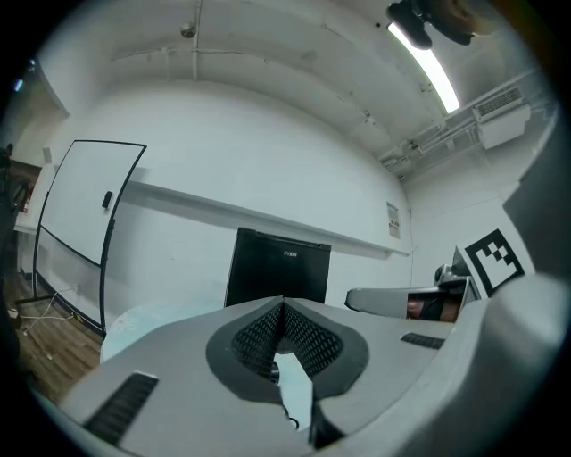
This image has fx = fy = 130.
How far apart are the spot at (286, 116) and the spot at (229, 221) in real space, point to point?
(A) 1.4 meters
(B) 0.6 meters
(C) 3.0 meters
A
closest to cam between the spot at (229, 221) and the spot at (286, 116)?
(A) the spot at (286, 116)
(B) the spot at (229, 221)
B
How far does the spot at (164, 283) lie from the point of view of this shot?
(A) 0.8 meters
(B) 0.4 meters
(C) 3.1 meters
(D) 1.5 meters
A
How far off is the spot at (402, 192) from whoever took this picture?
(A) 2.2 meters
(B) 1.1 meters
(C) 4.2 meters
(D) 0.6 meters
A
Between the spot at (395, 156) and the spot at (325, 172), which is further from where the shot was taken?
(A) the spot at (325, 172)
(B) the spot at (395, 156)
B
